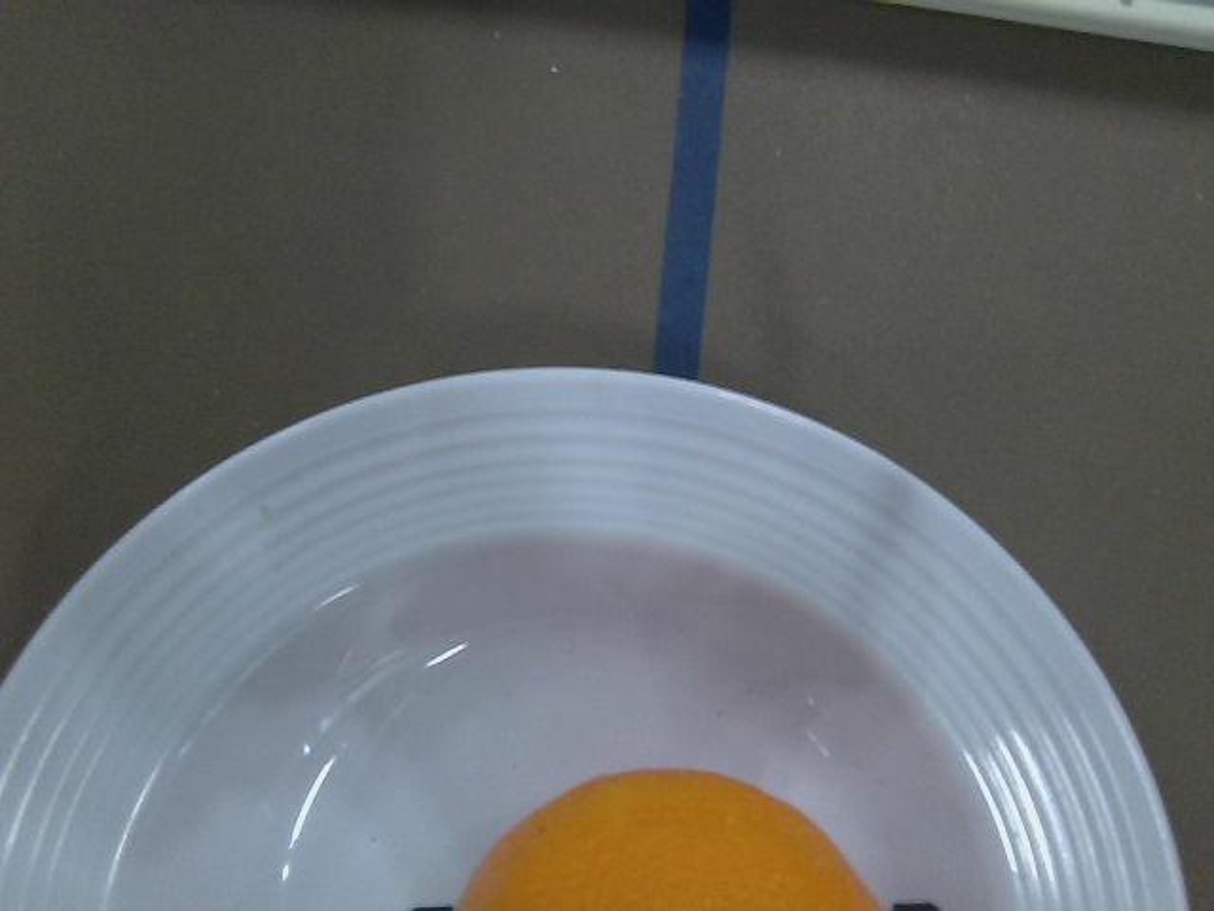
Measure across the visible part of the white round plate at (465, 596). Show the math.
Real size ≈ 19.2 cm
Edges: (35, 640), (1078, 640)
Apparent size = 1078 - 35 = 1043 px
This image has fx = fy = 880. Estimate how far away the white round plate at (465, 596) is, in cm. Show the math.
Distance from the camera = focal length × real size / apparent size = 880 × 19.2 / 1043 = 16.2 cm
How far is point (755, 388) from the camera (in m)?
0.196
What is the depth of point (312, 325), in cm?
19.4
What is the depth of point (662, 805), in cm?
15.2
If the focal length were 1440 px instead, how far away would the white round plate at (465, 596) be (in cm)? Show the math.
Distance from the camera = focal length × real size / apparent size = 1440 × 19.2 / 1043 = 26.5 cm
